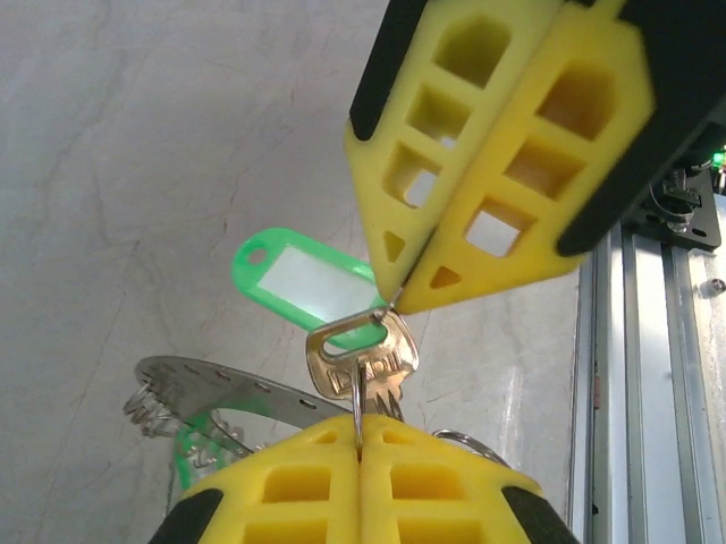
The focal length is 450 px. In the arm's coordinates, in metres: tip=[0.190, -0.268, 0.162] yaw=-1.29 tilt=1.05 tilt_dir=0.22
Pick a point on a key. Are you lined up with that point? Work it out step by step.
Key: pixel (389, 362)
Where the gripper would land if it went straight down: (327, 513)
Error right in the image ≈ 0.006 m
Error up in the image ≈ 0.017 m
Image right, in the arm's axes = (cos(yaw), sin(yaw)) = (cos(-1.29), sin(-1.29)) = (0.277, -0.961)
Image up, in the arm's axes = (-sin(yaw), cos(yaw)) = (0.961, 0.277)
Move = error right × image right + error up × image up = 0.006 × (0.277, -0.961) + 0.017 × (0.961, 0.277) = (0.018, -0.001) m
Target = tip + move = (0.190, -0.268) + (0.018, -0.001) = (0.208, -0.269) m
Distance to move = √(0.018² + (-0.001)²) = 0.018 m
Lined up (within 0.02 m)? 0.018 < 0.02, so yes
